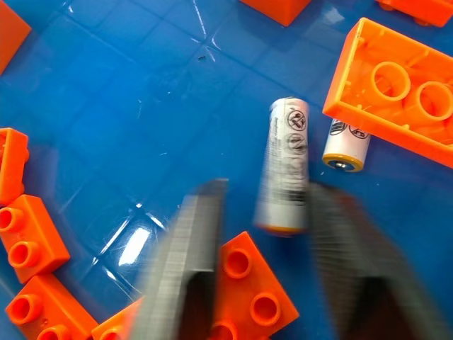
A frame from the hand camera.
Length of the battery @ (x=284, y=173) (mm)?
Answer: Around 53 millimeters, longest side.
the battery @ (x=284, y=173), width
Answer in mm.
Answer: I'd estimate 16 millimeters.
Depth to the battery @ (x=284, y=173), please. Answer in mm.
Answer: 103 millimeters or so.
